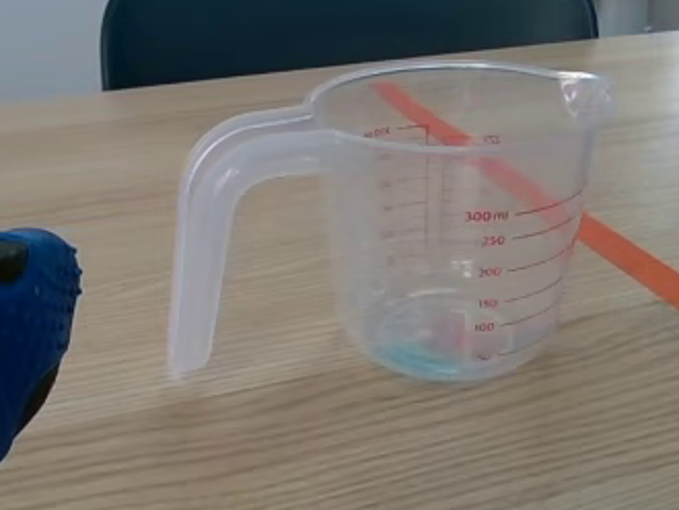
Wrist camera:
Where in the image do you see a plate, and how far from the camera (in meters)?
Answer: I can't spot any plate.
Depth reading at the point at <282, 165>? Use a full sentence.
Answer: In this image, the depth of the point at <282, 165> is roughly 0.240 m.
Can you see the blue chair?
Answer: Yep
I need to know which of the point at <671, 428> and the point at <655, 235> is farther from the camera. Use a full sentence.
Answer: Between the point at <671, 428> and the point at <655, 235>, the one lying at greater depth is the point at <655, 235>.
